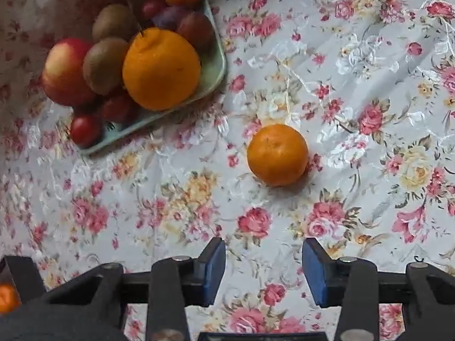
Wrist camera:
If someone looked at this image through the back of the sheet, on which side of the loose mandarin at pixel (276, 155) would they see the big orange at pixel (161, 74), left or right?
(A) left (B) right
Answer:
B
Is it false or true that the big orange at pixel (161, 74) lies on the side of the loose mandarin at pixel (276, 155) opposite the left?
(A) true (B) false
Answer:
B
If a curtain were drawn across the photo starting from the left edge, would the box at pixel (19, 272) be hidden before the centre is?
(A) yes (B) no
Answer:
A
